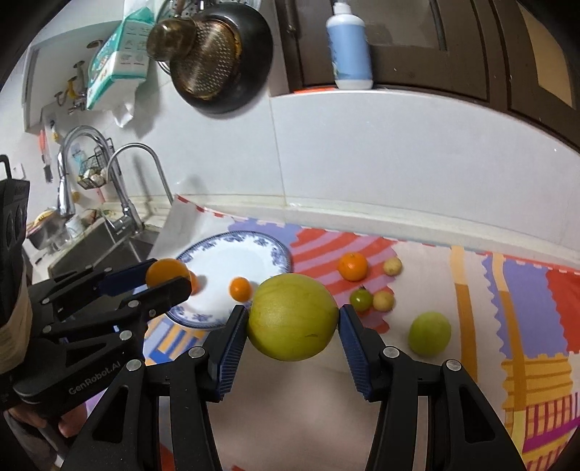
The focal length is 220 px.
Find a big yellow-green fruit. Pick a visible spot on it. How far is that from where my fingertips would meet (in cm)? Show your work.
Where the fingertips would meet: at (295, 310), depth ≈ 12.9 cm
Big yellow-green fruit: at (293, 321), depth ≈ 9.9 cm
Ahead = object depth − fingertip depth = 9.9 − 12.9 = -3.0 cm
Right of the fingertips ≈ -0.1 cm
Down from the fingertips ≈ -0.3 cm
Distance = √(ahead² + right² + down²) = √((-3.0)² + (-0.1)² + (-0.3)²) = 3.0 cm
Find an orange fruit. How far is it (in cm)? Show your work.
Position in the image: (353, 265)
Edge pixels: (338, 267), (368, 267)
Size in pixels = 368 − 338 = 30 px
Actual size ≈ 4.2 cm
Distance = focal length × actual size ÷ size in pixels = 220 × 4.2 ÷ 30 = 30.8 cm
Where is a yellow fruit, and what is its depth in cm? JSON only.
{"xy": [393, 265], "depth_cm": 29.1}
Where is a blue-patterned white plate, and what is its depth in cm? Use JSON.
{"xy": [252, 255], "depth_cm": 37.4}
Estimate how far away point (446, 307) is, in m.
0.241
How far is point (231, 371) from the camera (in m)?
0.077
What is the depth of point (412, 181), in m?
0.300
